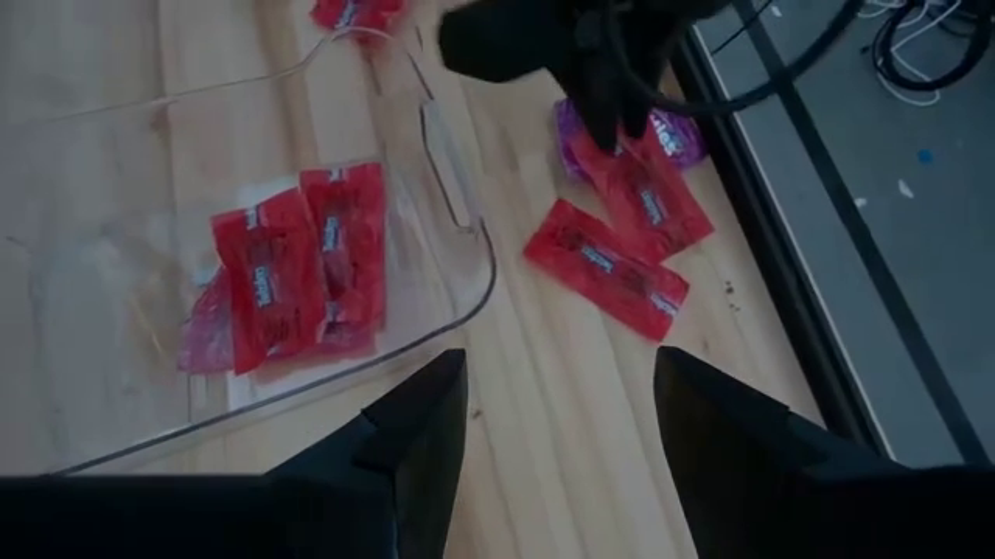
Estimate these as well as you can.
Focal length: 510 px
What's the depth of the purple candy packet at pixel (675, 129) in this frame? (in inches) 15.3
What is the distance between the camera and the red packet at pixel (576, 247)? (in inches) 13.9
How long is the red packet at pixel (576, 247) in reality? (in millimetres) 111
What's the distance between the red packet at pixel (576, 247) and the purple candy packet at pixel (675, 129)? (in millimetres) 129
